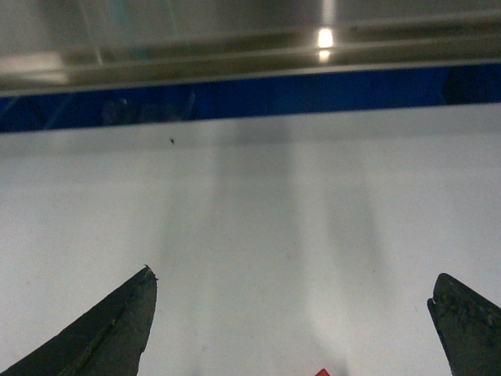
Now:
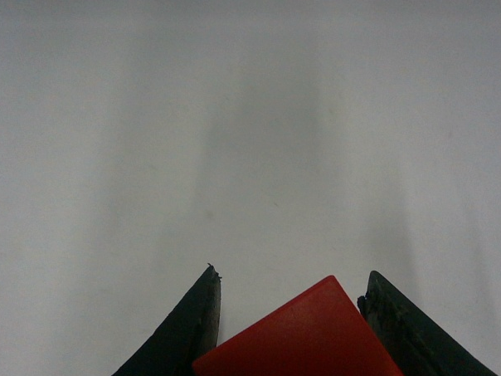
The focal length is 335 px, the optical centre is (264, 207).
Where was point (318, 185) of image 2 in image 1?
[279, 315]
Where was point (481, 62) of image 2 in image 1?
[398, 197]
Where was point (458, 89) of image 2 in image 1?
[381, 222]
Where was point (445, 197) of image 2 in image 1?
[375, 318]
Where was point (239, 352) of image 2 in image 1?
on the gripper
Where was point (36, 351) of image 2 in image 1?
out of view
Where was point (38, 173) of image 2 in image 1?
[58, 318]
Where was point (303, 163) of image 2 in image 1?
[267, 297]
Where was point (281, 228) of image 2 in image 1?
[253, 355]
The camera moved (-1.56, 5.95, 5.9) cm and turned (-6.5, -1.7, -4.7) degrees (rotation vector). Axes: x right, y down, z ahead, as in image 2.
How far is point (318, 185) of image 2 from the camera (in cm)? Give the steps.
Match in image 1: (279, 315)
Lens distortion: small
With the camera's turn undone = (279, 315) rotated by (6.5, 1.7, 4.7) degrees = (281, 276)
Disparity in y = 276 − 185 = 91 px
Pixels from centre = 276 − 207 = 69 px
Depth = (focal length × move down − pixels from centre × move ahead) / disparity = (335 × 5.95 − 69 × 5.9) / 91 = (1993.25 − 407.1) / 91 = 1586.15 / 91 = 17.4 cm
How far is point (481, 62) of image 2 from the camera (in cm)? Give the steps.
Match in image 1: (398, 197)
Lens distortion: small
With the camera's turn undone = (398, 197) rotated by (6.5, 1.7, 4.7) degrees = (413, 170)
Disparity in y = 170 − 62 = 108 px
Pixels from centre = 170 − 207 = -37 px
Depth = (focal length × move down − pixels from centre × move ahead) / disparity = (335 × 5.95 − (-37) × 5.9) / 108 = (1993.25 − (-218.3)) / 108 = 2211.55 / 108 = 20.5 cm
